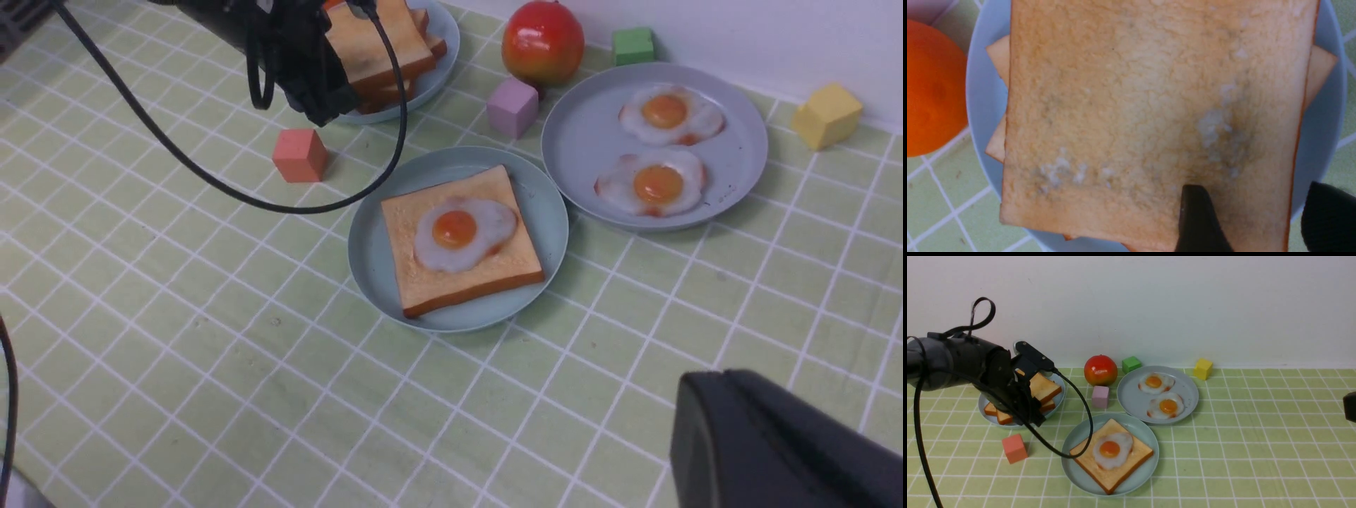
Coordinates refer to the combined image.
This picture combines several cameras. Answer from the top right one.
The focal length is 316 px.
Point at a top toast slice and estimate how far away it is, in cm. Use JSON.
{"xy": [1146, 104], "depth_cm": 11.4}
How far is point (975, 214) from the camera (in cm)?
20.9
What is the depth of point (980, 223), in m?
0.207
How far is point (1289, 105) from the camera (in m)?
0.106
